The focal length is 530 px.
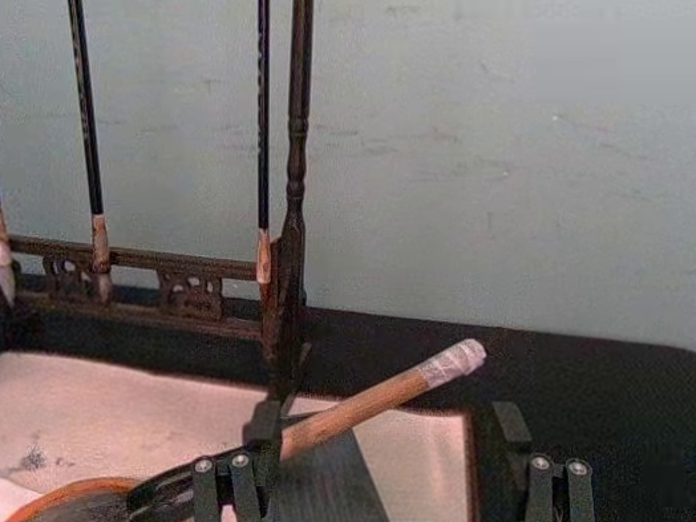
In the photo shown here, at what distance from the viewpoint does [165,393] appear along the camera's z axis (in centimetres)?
40.0

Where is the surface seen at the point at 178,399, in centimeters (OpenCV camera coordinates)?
(-12.6, 10.3, 39.5)

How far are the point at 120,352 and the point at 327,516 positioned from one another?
10.70 inches

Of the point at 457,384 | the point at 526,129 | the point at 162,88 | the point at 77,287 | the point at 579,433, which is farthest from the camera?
the point at 162,88

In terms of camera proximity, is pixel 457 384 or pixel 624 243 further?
pixel 624 243

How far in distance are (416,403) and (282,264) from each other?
0.496ft

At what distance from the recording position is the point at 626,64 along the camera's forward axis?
42.3cm

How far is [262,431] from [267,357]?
22.3 cm

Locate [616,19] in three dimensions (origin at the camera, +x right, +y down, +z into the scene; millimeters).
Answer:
(219, -197, 413)

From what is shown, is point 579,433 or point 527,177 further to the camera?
point 527,177

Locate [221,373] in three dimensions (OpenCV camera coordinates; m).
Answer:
(-0.104, 0.092, 0.432)

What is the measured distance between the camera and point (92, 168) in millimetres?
352

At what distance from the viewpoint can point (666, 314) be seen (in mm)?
495

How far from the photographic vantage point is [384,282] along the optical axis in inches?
21.09

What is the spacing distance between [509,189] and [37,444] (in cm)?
42.1

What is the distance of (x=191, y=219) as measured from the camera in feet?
1.801

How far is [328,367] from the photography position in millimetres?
445

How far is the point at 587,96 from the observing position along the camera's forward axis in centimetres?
43.8

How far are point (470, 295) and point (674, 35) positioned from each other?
0.929 feet

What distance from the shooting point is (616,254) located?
1.583 feet

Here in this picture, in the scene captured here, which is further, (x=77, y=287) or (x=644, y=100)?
(x=644, y=100)

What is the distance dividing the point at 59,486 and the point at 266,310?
6.34 inches

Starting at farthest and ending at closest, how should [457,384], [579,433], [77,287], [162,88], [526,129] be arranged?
1. [162,88]
2. [526,129]
3. [457,384]
4. [77,287]
5. [579,433]
